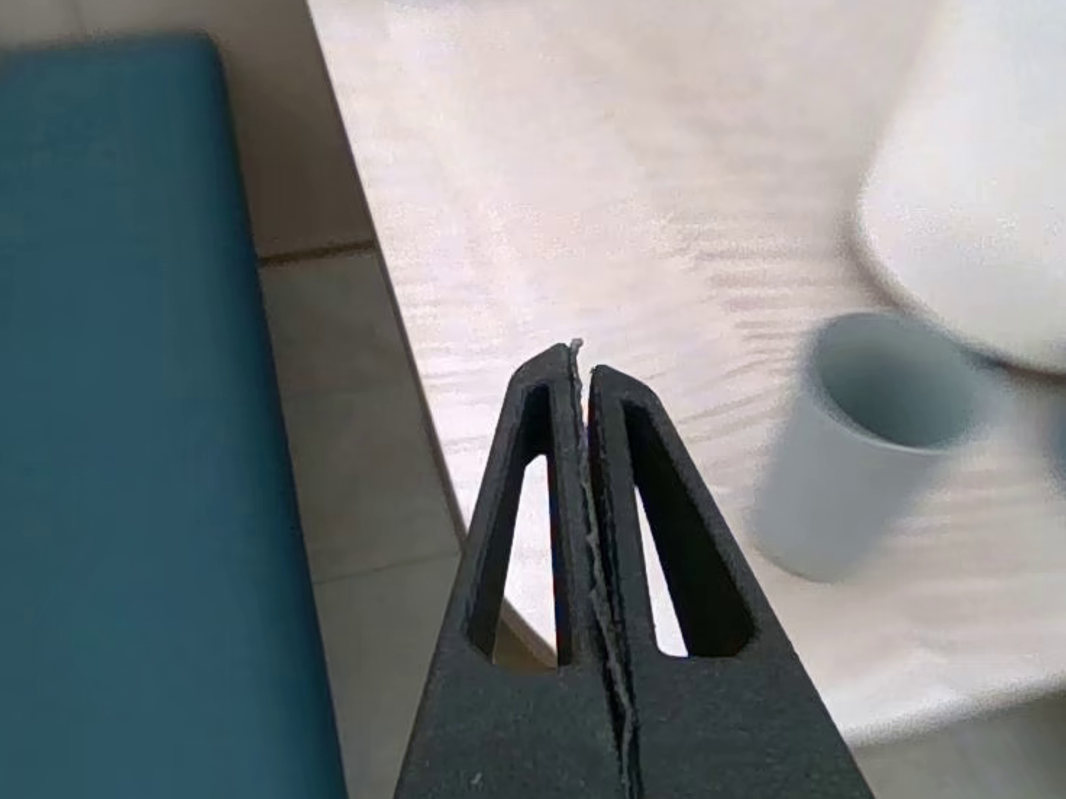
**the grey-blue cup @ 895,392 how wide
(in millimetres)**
67 mm

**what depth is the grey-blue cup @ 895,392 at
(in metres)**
0.415 m

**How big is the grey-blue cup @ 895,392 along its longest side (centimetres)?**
12.8 cm

